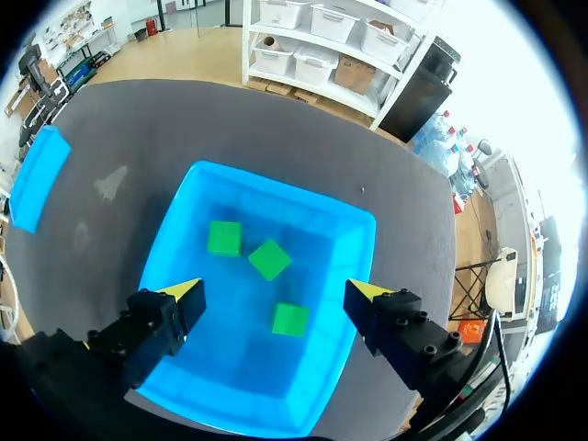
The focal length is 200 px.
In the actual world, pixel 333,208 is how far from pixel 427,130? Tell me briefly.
Straight-line distance, pixel 333,208 to pixel 427,130: 59.1 inches.
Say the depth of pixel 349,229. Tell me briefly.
Pixel 349,229 is at a depth of 7.0 inches.
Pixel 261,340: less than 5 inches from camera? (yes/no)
no
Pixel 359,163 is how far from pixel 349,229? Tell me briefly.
A straight line from pixel 349,229 to pixel 359,163 would be 5.2 inches long.
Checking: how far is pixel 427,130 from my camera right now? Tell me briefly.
From the lens, pixel 427,130 is about 41.1 inches away.
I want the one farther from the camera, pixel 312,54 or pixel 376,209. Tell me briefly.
As for pixel 312,54 and pixel 376,209, the farther away is pixel 312,54.
